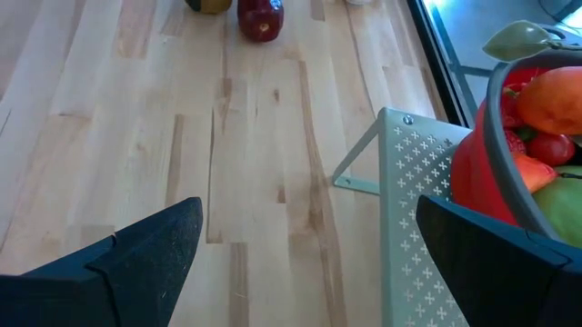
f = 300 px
From the tips of the fingers, how far forward along the approach axis is the fruit bowl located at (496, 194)?
Options: 1.9 centimetres | 5.3 centimetres | 1.1 centimetres | 3.1 centimetres
5.3 centimetres
Report fingertip-to-red fruit located at (550, 148) range.
Options: 8.2 centimetres | 17.4 centimetres | 1.8 centimetres | 3.9 centimetres
17.4 centimetres
